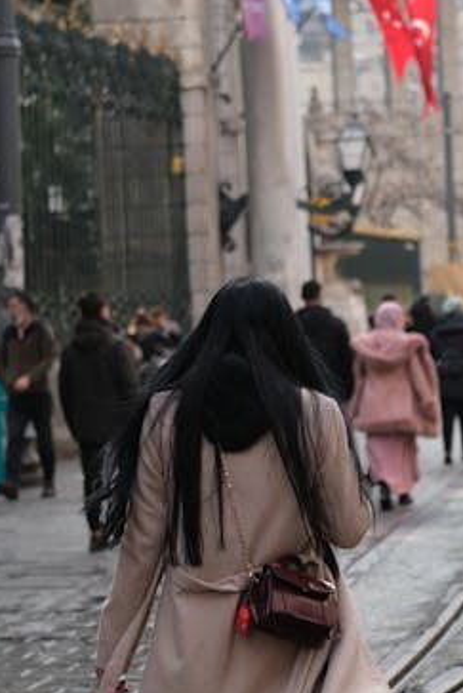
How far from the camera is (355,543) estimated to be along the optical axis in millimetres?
5309

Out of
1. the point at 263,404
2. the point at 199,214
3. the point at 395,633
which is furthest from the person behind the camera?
the point at 199,214

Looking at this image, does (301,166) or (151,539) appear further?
(301,166)

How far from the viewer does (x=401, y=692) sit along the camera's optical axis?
30.6 feet

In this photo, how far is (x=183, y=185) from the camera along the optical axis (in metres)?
27.9

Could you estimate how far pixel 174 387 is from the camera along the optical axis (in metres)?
5.21

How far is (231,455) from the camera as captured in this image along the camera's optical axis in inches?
202

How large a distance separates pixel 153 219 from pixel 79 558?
37.9 ft

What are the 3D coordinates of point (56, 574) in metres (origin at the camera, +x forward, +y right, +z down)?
(13.69, -0.96, 1.24)

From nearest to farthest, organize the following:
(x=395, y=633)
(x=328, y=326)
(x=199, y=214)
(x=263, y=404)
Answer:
(x=263, y=404) < (x=395, y=633) < (x=328, y=326) < (x=199, y=214)

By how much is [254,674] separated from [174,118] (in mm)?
21799

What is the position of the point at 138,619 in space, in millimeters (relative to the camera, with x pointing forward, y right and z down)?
(5196, -193, 566)

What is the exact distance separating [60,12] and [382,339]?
9409 millimetres

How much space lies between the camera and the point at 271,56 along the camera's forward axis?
103 ft

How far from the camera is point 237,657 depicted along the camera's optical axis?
5093mm

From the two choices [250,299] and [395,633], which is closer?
[250,299]

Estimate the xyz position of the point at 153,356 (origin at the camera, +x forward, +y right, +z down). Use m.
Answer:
(21.70, -0.68, 0.09)

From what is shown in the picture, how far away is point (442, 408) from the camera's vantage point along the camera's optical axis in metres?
23.4

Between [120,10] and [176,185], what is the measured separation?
4.30m

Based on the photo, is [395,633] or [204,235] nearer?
[395,633]

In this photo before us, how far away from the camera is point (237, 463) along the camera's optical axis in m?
5.14

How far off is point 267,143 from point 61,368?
53.5 ft

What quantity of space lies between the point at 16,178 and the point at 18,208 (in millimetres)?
231
